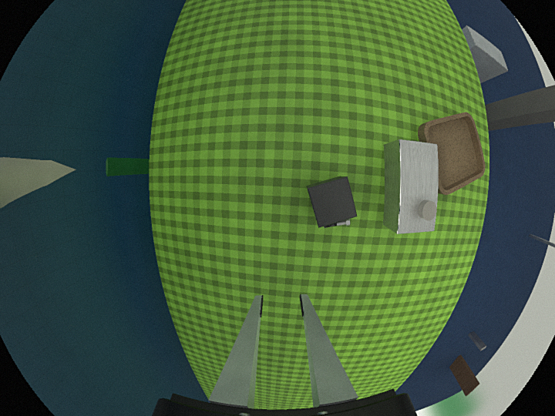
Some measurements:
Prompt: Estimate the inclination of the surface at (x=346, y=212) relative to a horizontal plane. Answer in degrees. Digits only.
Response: 0

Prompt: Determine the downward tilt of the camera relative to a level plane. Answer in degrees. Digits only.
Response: 78

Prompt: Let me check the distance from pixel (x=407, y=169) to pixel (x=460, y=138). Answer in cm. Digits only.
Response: 16.3

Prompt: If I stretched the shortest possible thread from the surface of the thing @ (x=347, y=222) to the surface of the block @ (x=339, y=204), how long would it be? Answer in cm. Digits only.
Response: 0.9

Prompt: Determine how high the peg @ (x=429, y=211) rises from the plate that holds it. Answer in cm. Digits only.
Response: 1.1

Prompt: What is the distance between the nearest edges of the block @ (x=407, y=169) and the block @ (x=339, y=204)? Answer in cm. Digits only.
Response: 5.3

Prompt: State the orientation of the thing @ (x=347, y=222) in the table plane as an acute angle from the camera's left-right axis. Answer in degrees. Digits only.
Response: 11

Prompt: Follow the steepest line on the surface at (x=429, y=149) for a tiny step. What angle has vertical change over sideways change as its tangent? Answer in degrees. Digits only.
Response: 0

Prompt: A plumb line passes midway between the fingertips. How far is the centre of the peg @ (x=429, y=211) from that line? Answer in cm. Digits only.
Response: 17.9

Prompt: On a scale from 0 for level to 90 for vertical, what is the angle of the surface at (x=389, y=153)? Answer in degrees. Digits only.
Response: 90

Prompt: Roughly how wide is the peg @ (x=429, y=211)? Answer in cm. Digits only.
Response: 2.3

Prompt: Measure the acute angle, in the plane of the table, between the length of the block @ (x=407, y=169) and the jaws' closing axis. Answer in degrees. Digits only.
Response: 89

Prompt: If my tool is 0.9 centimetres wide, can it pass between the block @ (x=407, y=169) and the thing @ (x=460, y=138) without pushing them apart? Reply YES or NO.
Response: NO

